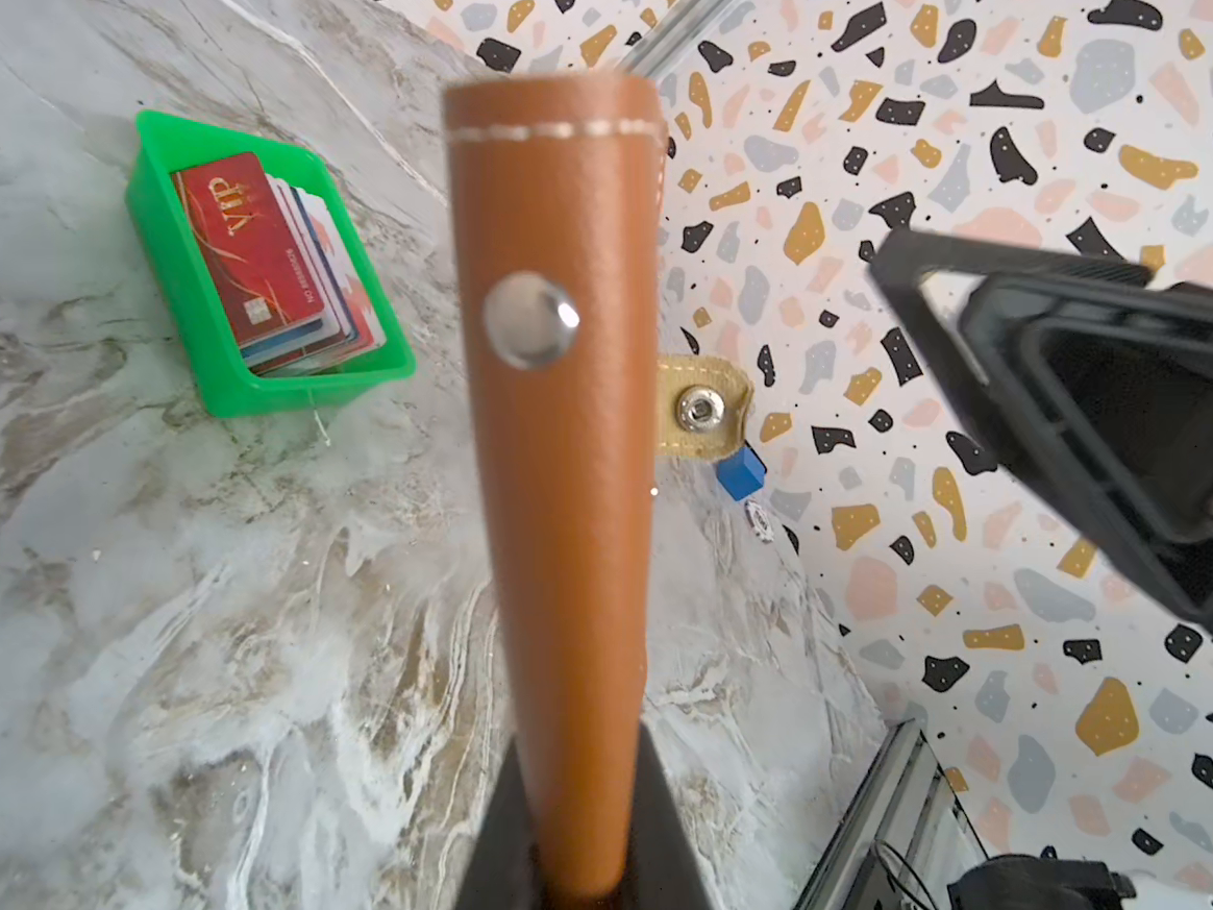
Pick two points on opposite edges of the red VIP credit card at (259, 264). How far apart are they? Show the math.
Real size ≈ 8.5 cm
Endpoints: (219, 160), (285, 329)
Apparent size = sqrt((285 - 219)^2 + (329 - 160)^2) = 181 px
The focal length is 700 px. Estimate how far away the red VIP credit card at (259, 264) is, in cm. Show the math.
Distance = focal length * real size / apparent size = 700 * 8.5 / 181 = 32.9 cm
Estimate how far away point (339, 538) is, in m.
0.311
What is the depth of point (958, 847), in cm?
62.4
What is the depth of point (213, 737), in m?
0.235
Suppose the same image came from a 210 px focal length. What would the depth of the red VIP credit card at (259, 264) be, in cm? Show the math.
Distance = focal length * real size / apparent size = 210 * 8.5 / 181 = 9.9 cm
